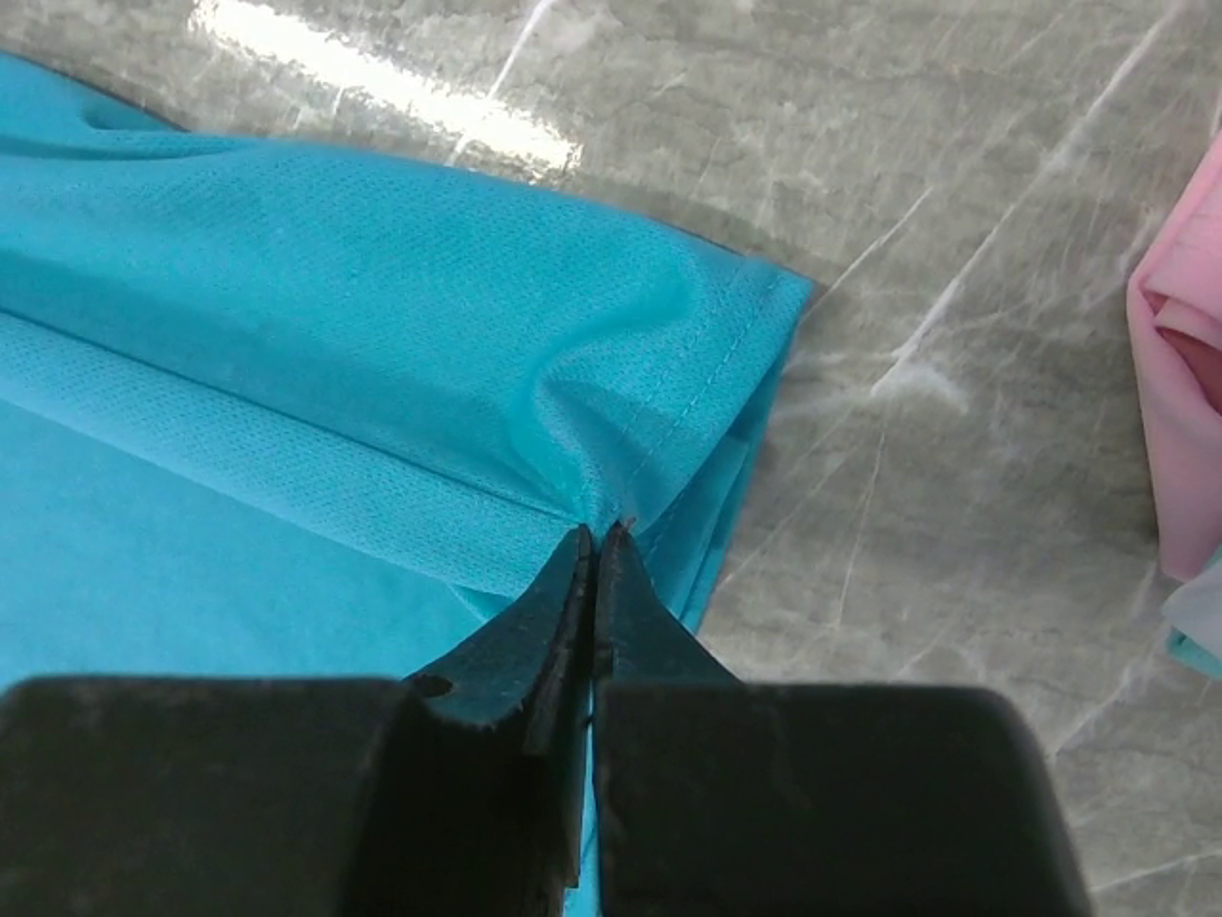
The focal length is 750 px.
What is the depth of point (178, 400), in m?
0.198
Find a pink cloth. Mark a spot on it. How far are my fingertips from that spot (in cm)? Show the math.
Where the fingertips would meet: at (599, 548), depth ≈ 14.9 cm
Pink cloth: at (1177, 277), depth ≈ 15.2 cm
Forward = object depth - fingertip depth = 15.2 - 14.9 = 0.3 cm
Right of the fingertips ≈ 11.8 cm
Down from the fingertips ≈ -5.5 cm
Distance = √(forward² + right² + down²) = √(0.3² + 11.8² + (-5.5)²) = 13.0 cm
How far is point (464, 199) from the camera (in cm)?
18.0
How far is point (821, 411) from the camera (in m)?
0.190
